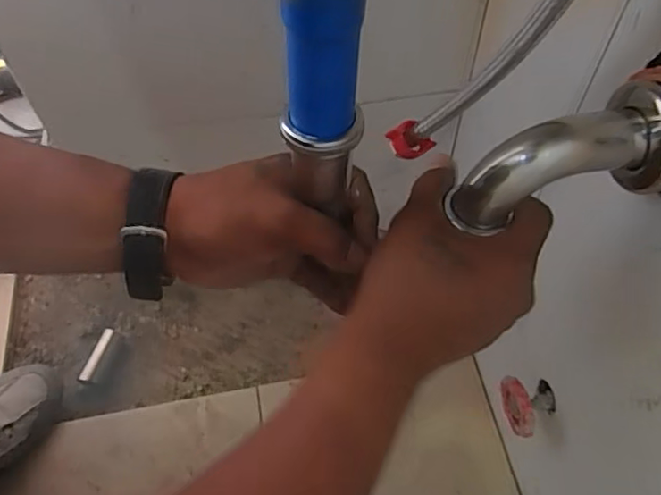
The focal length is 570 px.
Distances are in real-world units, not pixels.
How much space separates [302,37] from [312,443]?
0.187 meters

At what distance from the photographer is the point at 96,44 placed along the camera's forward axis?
1.522 ft

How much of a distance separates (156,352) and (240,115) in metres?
0.350

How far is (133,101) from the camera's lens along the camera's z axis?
0.520m

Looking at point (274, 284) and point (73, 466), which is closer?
point (73, 466)

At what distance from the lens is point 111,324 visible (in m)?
0.757

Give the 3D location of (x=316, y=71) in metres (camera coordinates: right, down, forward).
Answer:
(-0.006, -0.078, 0.250)

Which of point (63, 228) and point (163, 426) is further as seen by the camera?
point (163, 426)

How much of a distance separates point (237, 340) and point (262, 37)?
0.399m

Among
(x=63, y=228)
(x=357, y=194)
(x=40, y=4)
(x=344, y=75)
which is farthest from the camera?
(x=40, y=4)

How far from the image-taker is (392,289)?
0.984 ft

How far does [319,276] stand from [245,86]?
23.6 centimetres

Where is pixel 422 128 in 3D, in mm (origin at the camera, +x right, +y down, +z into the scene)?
(66, -85, 405)

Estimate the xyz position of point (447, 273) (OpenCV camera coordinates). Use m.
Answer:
(0.060, 0.013, 0.295)

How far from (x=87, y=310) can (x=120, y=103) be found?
356 mm

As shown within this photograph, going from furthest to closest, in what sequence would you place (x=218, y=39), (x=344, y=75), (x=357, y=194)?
(x=218, y=39) > (x=357, y=194) > (x=344, y=75)

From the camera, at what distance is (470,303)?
29.1cm

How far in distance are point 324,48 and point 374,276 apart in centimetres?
12.3

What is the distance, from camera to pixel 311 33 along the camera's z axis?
0.232 metres

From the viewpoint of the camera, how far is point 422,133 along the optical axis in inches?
16.23

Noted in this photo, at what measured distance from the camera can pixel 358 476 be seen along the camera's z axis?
27.4 cm

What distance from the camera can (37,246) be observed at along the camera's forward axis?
0.301 meters

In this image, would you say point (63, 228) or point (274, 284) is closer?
point (63, 228)
